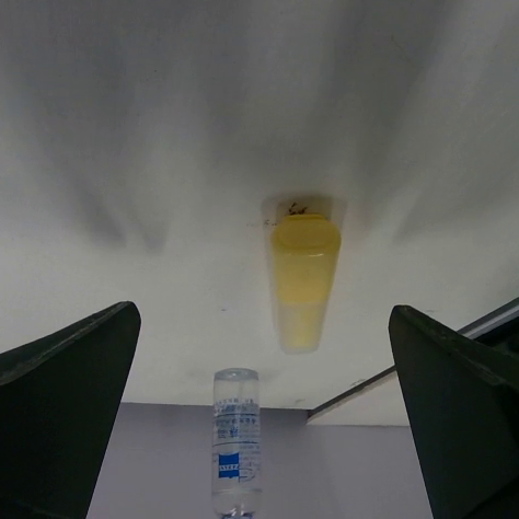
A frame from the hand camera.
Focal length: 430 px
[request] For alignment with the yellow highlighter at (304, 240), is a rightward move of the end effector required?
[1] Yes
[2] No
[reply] [1] Yes
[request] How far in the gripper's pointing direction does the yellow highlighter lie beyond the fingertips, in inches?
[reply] 0.5 inches.
